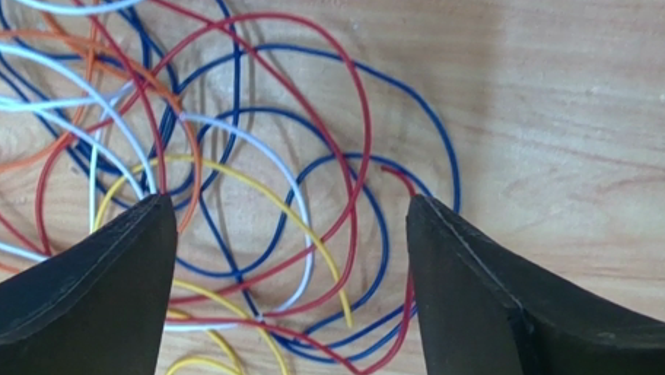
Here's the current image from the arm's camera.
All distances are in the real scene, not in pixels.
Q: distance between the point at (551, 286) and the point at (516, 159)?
Approximately 11.2 centimeters
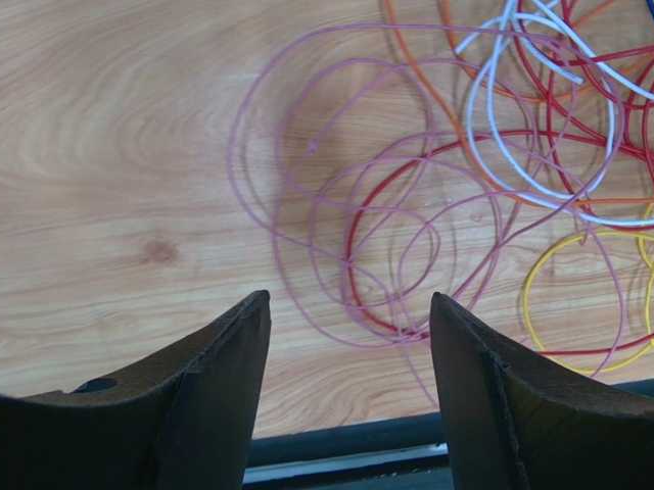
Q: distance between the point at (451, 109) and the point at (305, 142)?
Approximately 6.4 centimeters
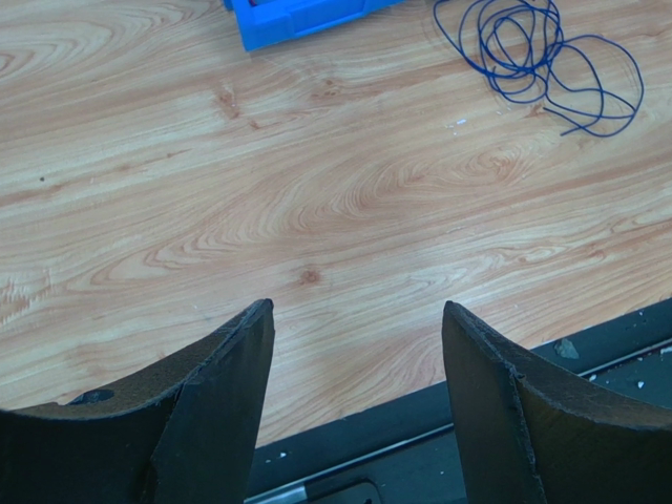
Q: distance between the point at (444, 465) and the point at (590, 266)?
Approximately 21.6 centimeters
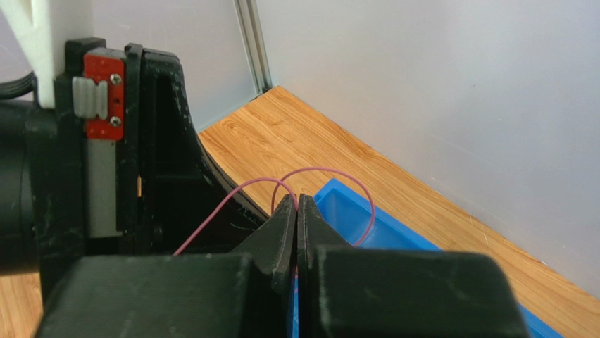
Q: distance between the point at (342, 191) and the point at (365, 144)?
Approximately 21.6 centimeters
